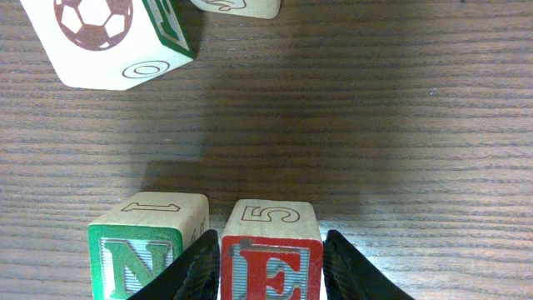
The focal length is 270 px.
<question>If I stand where the camera is, which way do I move my hand to go from the red-faced cube at pixel <271, 267> to the pale wooden cube at pixel <143, 233>, left or right?
(A) right
(B) left</question>
<answer>B</answer>
<question>If the arm carries something sideways from the pale wooden cube at pixel <143, 233> to the red-faced cube at pixel <271, 267>, which direction does it move across the picture, left or right?
(A) right
(B) left</question>
<answer>A</answer>
